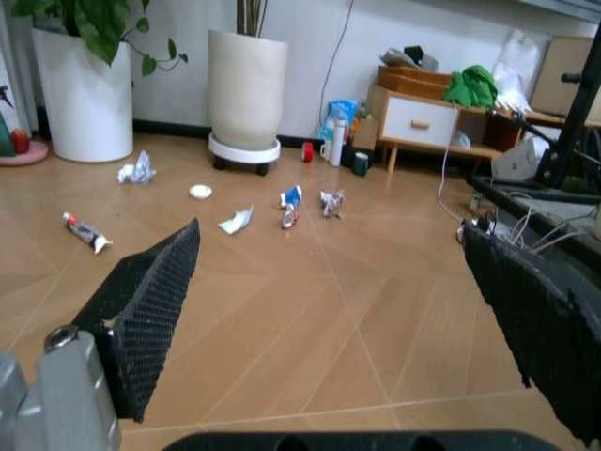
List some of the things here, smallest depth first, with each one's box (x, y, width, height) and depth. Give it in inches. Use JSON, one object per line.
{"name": "crumpled toothpaste tube", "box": [62, 212, 51, 43], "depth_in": 37.0}
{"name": "crumpled paper", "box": [219, 206, 35, 29], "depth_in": 46.5}
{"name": "white round lid", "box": [189, 184, 23, 15], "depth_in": 51.8}
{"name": "crumpled plastic wrapper", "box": [117, 150, 40, 34], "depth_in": 52.0}
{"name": "white plant pot", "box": [33, 29, 100, 133], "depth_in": 52.3}
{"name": "crumpled plastic wrapper", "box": [320, 190, 26, 29], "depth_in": 52.9}
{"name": "white plant pot", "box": [208, 30, 79, 121], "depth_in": 55.9}
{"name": "dark green cup", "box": [352, 152, 17, 25], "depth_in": 72.3}
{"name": "white bottle", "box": [330, 119, 16, 48], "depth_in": 73.8}
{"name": "wooden cabinet", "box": [367, 85, 152, 87], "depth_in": 73.9}
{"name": "green cloth", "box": [443, 65, 55, 42], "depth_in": 77.0}

